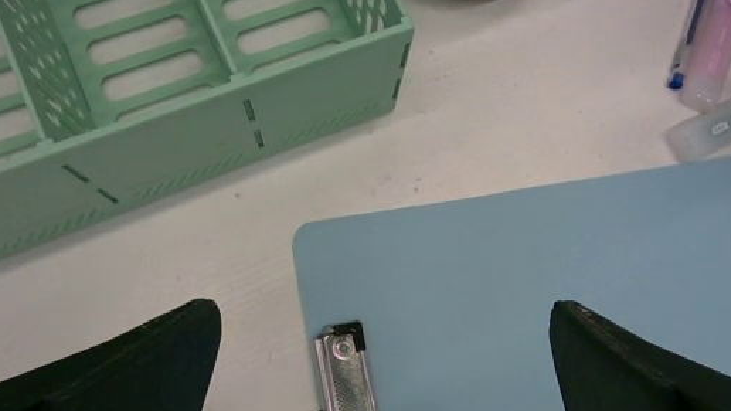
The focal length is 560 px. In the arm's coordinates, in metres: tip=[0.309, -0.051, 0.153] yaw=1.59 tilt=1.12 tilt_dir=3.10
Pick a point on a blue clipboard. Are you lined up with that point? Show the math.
Blue clipboard: pixel (585, 274)
Where the gripper would land if lowered vertically: (360, 346)
Gap right in the picture ≈ 0.133 m
Gap up in the picture ≈ 0.043 m
Picture right, in the arm's axes = (cos(yaw), sin(yaw)) = (cos(1.59), sin(1.59)) = (-0.019, 1.000)
Picture up, in the arm's axes = (-sin(yaw), cos(yaw)) = (-1.000, -0.019)
Move = gap right × picture right + gap up × picture up = 0.133 × (-0.019, 1.000) + 0.043 × (-1.000, -0.019) = (-0.046, 0.132) m
Goal = tip + move = (0.309, -0.051) + (-0.046, 0.132) = (0.263, 0.081) m
Distance to move = √((-0.046)² + 0.132²) = 0.140 m
Lined up (within 0.02 m)? 0.140 ≥ 0.02, so no
